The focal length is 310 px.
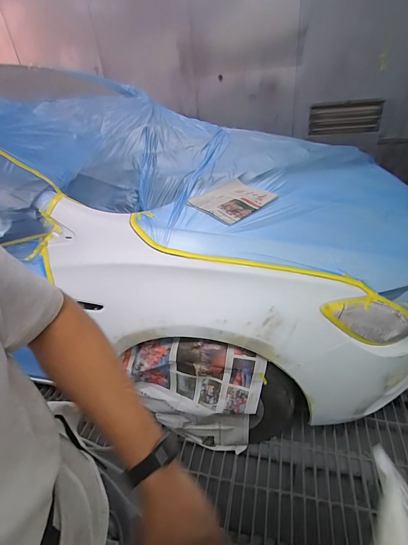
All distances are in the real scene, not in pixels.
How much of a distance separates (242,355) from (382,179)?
3.198 ft

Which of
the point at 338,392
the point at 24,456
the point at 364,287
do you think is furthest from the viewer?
the point at 338,392

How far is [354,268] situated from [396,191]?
1.994 ft

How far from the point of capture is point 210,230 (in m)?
0.873

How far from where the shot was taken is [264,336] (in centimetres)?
86.3

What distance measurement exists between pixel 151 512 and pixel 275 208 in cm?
87.9

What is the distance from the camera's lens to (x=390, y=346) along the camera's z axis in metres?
0.880

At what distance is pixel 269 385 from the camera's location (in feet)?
3.324

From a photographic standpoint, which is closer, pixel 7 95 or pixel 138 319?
pixel 138 319

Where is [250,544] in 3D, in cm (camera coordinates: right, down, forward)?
(15.2, 88.5, 100.5)

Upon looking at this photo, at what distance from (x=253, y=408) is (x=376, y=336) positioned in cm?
43.8

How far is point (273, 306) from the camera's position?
843 millimetres

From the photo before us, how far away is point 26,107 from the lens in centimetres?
107.4

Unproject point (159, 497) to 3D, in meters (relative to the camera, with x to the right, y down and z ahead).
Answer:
(-0.046, 0.231, 0.317)

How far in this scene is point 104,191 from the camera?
0.999m

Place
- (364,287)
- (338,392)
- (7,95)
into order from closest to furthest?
1. (364,287)
2. (338,392)
3. (7,95)

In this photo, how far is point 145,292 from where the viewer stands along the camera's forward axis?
35.16 inches

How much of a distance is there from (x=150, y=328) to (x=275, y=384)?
1.472 ft

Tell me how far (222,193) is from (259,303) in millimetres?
416

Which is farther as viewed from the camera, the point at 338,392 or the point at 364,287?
the point at 338,392

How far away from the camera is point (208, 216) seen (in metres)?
0.937

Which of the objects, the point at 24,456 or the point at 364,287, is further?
the point at 364,287

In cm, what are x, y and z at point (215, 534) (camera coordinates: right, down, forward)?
(3.8, 88.4, 104.0)
